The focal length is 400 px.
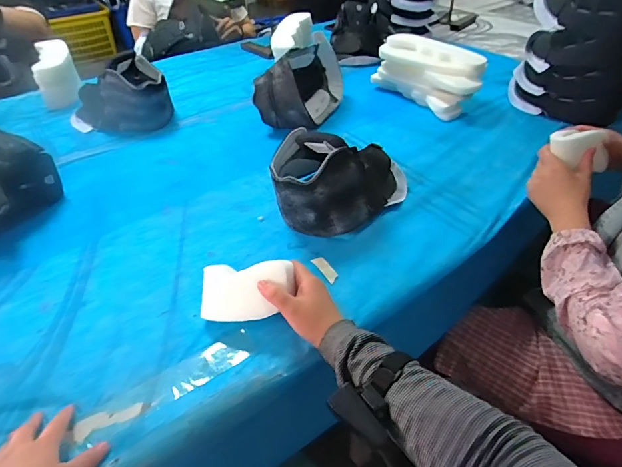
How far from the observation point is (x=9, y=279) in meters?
0.65

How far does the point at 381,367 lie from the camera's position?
0.45 m

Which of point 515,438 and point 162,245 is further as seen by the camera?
point 162,245

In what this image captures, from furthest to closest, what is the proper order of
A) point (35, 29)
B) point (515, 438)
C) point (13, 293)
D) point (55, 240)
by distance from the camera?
point (35, 29), point (55, 240), point (13, 293), point (515, 438)

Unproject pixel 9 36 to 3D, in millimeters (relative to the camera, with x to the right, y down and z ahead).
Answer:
(-1023, -669, 1401)

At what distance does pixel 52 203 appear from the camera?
786mm

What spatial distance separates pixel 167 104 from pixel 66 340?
679 mm

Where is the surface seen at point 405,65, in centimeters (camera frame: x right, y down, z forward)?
(24.5, -43.9, 104.6)

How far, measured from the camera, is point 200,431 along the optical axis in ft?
1.54

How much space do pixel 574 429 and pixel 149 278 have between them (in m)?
0.74

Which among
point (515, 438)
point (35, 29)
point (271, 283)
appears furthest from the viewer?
point (35, 29)

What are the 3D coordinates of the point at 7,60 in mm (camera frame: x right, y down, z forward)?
(-1057, -603, 1439)

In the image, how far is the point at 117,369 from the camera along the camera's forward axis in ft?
1.72

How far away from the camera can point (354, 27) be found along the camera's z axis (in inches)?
51.64

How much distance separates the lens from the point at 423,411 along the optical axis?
400 mm

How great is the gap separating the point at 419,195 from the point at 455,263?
17.4 cm

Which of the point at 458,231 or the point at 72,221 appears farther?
the point at 72,221

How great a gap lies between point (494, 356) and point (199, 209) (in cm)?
60.5

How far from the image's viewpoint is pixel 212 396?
0.48 meters

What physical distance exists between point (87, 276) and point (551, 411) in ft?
2.65

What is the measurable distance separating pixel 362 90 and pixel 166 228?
0.67 m

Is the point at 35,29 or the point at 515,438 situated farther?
the point at 35,29

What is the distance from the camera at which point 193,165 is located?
873 mm
